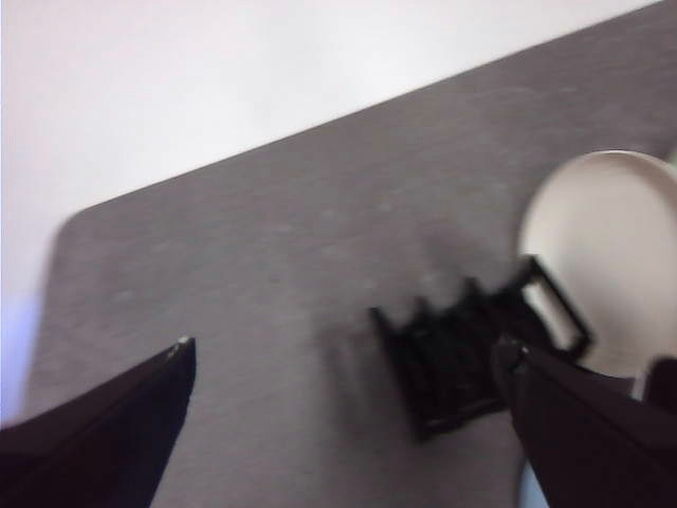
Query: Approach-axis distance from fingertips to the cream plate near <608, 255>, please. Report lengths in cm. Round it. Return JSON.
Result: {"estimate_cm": 31}
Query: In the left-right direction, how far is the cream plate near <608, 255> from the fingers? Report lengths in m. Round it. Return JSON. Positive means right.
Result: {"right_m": 0.25}
